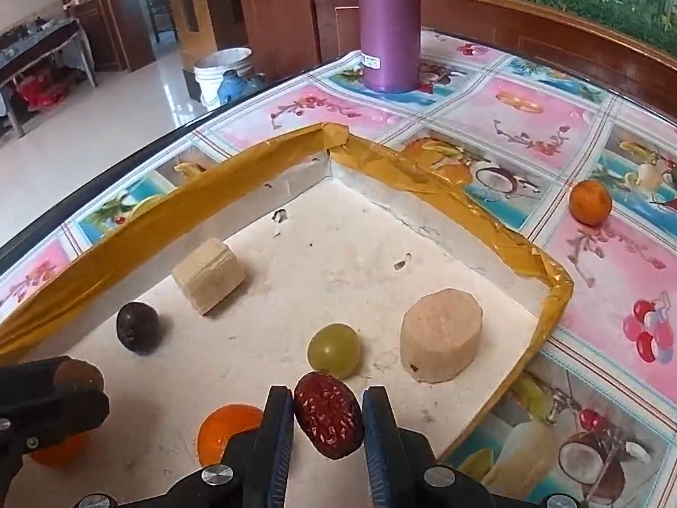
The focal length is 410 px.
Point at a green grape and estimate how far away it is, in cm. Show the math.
Position in the image: (334, 351)
Edges: (311, 340), (360, 358)
Size in pixels = sqrt((360 - 311)**2 + (358 - 340)**2) = 52 px
True size ~ 2.4 cm
Depth = focal length * true size / size in pixels = 410 * 2.4 / 52 = 18.9 cm
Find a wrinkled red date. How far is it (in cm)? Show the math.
Position in the image: (327, 407)
Edges: (302, 377), (355, 450)
Size in pixels = sqrt((355 - 302)**2 + (450 - 377)**2) = 90 px
True size ~ 2.8 cm
Depth = focal length * true size / size in pixels = 410 * 2.8 / 90 = 12.8 cm
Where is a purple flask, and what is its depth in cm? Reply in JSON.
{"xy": [393, 50], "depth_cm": 35.0}
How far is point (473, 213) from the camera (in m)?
0.201
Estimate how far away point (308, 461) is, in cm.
16.5
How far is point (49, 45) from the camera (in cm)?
231.4
